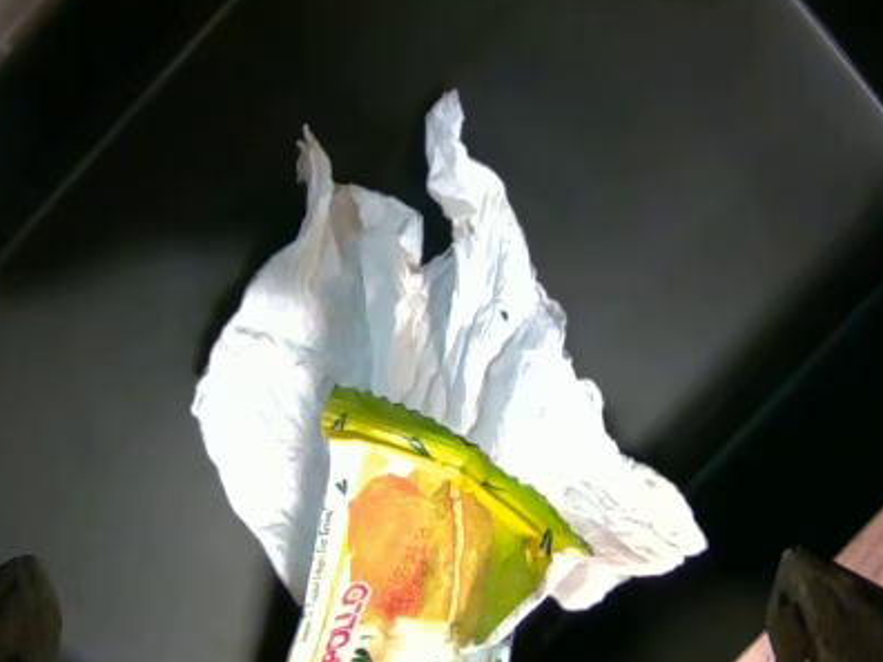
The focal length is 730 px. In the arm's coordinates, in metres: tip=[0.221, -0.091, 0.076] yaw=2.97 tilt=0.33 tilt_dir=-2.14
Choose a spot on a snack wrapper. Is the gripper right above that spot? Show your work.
Snack wrapper: at (442, 538)
Going straight down, the gripper lands at: (372, 518)
Gap right in the image ≈ 0.013 m
Gap up in the image ≈ -0.005 m
Image right, in the arm's axes = (cos(yaw), sin(yaw)) = (cos(2.97), sin(2.97)) = (-0.985, 0.171)
Image up, in the arm's axes = (-sin(yaw), cos(yaw)) = (-0.171, -0.985)
Move = gap right × image right + gap up × image up = 0.013 × (-0.985, 0.171) + (-0.005) × (-0.171, -0.985) = (-0.012, 0.007) m
New position = tip + move = (0.221, -0.091) + (-0.012, 0.007) = (0.209, -0.084) m
Length of the move = √((-0.012)² + 0.007²) = 0.014 m
Lined up (within 0.02 m)? 0.014 < 0.02, so yes
